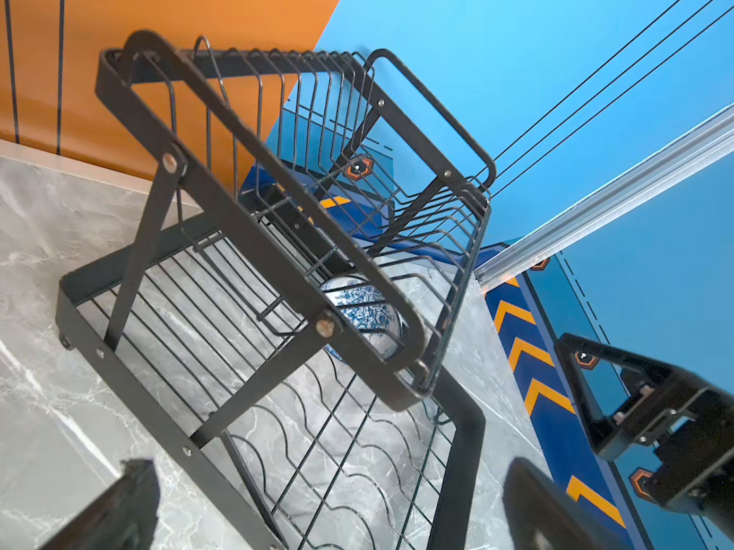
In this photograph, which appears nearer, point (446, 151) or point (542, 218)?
point (446, 151)

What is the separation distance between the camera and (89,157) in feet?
1.267

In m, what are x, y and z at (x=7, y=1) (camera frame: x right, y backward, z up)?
(-0.290, -0.261, 0.207)

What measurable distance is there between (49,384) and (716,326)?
2.717 ft

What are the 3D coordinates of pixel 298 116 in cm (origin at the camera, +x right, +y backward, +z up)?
(-8.0, -40.4, 16.9)

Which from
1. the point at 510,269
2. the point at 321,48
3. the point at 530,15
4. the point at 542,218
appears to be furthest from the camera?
the point at 510,269

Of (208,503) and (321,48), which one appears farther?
(321,48)

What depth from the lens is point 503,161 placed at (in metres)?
0.569

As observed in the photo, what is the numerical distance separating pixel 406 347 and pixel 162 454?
261mm

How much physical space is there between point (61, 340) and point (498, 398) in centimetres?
62.6

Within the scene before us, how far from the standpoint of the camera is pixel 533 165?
0.591 metres

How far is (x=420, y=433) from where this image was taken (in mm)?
493

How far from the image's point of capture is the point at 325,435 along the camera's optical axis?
39.9 cm

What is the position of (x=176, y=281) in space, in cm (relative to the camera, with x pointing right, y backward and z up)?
(-20.9, -37.2, -0.6)

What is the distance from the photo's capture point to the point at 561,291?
744 millimetres

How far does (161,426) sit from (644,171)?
0.777 meters

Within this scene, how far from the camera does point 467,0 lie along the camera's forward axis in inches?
14.21

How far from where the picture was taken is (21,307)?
27.6 cm

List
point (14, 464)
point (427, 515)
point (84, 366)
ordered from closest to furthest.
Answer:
1. point (14, 464)
2. point (84, 366)
3. point (427, 515)

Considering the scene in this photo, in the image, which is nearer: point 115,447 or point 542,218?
point 115,447

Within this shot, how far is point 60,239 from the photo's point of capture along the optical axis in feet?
1.041

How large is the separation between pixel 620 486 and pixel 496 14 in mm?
686

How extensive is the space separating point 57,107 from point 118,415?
0.295 meters
